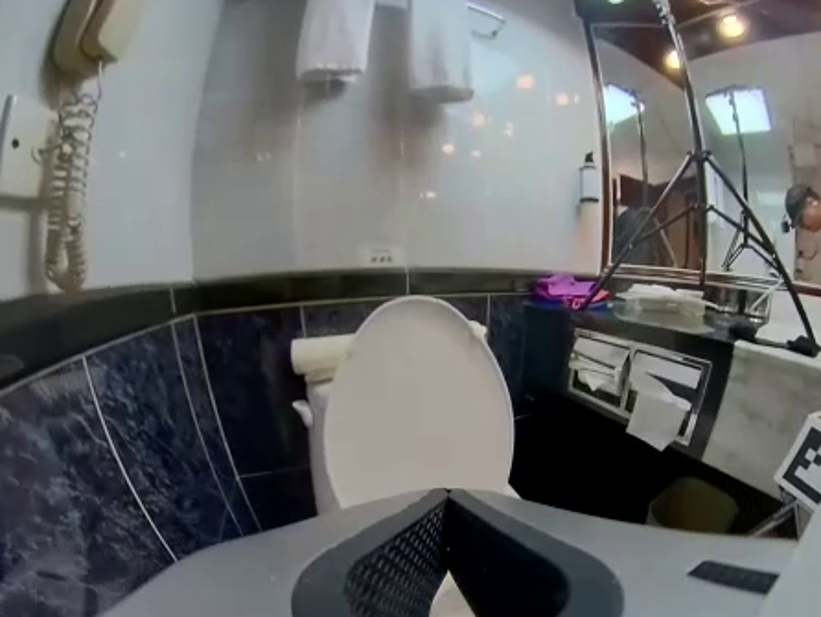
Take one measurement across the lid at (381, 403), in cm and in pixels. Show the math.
Physical size ~ 36.8 cm
Endpoints: (311, 411), (506, 389)
Size in the image = sqrt((506 - 311)**2 + (411 - 389)**2) = 196 px
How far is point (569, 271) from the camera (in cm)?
83.2
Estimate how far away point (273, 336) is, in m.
0.54
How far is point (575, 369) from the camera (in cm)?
64.0
